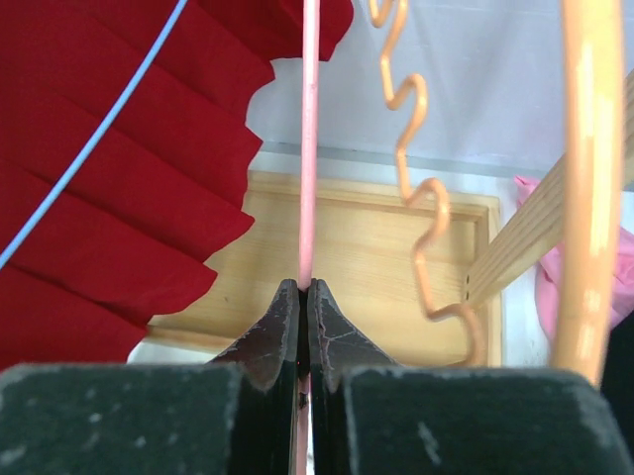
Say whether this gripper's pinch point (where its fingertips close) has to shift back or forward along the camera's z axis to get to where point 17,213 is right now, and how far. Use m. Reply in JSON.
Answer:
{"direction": "forward", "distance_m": 0.085}

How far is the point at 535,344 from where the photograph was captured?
1.685 feet

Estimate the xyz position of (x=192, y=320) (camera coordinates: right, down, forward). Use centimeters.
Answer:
(-15.7, 10.4, 53.5)

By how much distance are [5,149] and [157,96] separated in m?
0.120

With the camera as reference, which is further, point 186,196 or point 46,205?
point 186,196

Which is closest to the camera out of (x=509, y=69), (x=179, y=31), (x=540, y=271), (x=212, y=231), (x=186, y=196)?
(x=179, y=31)

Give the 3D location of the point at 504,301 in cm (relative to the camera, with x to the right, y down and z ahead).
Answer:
(23.5, 8.0, 53.7)

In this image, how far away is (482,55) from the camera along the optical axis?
18.37 inches

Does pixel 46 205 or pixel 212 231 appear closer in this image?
pixel 46 205

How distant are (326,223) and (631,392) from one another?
384mm

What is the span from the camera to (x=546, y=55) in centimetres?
45.3

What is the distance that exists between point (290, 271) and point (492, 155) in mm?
331

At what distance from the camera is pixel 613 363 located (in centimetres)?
44.2

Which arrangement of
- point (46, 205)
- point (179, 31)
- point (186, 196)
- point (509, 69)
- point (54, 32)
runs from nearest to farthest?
point (54, 32)
point (46, 205)
point (179, 31)
point (186, 196)
point (509, 69)

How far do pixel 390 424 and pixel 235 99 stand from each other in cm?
43.0

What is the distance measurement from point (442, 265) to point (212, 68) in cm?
36.6

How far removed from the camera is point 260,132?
25.30 inches

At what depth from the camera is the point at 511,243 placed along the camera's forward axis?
0.391 m

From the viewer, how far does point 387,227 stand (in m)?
0.584

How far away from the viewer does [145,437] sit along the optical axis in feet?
0.101

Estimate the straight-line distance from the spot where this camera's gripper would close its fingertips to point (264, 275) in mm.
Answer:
419

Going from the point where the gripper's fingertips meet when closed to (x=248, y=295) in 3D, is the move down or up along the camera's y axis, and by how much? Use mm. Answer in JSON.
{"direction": "down", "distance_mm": 58}

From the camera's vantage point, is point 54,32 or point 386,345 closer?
point 54,32

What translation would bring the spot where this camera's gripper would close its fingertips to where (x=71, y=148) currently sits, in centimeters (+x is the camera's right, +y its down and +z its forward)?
(-14.3, -7.1, 10.4)

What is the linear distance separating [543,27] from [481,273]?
25.6 cm

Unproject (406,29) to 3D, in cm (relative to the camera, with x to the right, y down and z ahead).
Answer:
(9.4, -21.9, 45.0)

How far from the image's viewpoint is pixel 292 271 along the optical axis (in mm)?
563
